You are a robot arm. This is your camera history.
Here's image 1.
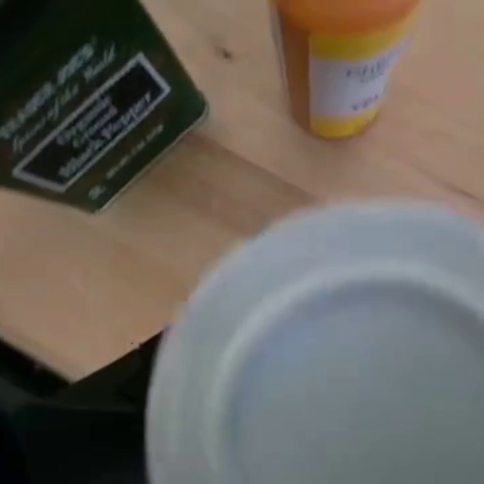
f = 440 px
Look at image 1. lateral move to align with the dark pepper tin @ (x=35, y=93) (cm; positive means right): -7
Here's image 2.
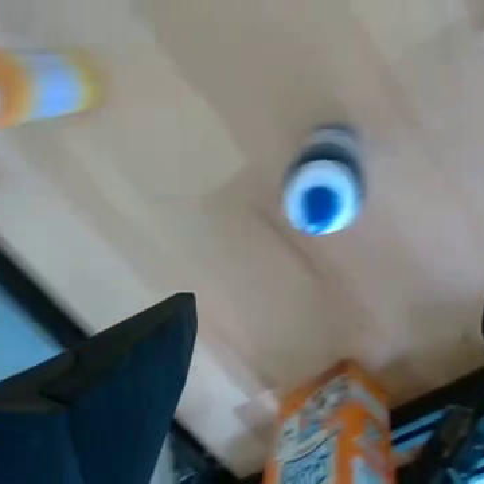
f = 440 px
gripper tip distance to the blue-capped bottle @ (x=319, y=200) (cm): 7
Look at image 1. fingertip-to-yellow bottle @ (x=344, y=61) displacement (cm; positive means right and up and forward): [+0, +6, +1]
